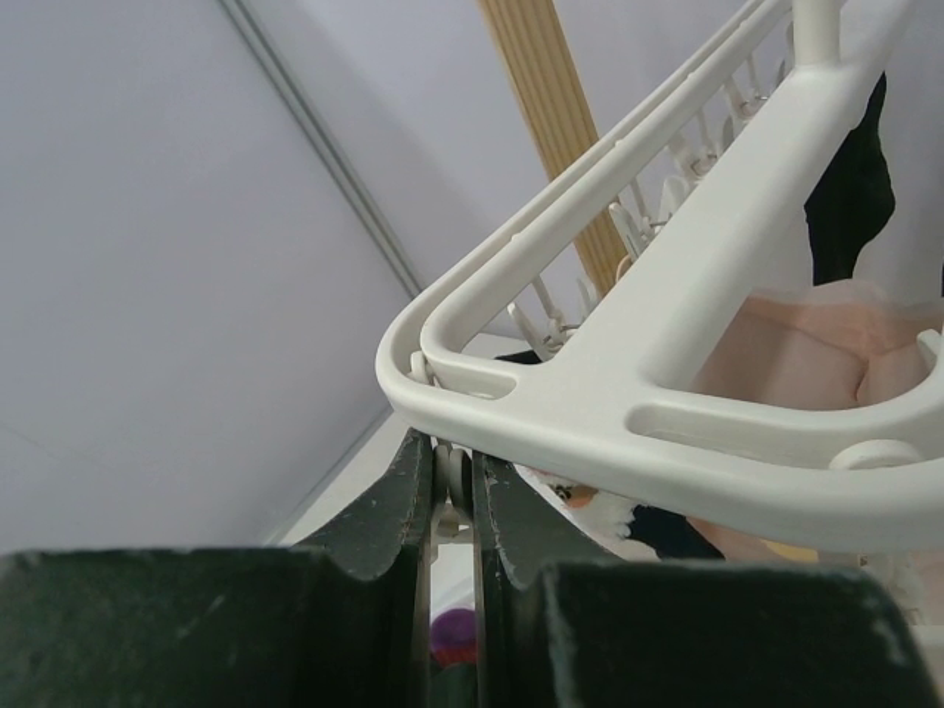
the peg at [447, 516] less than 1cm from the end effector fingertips No
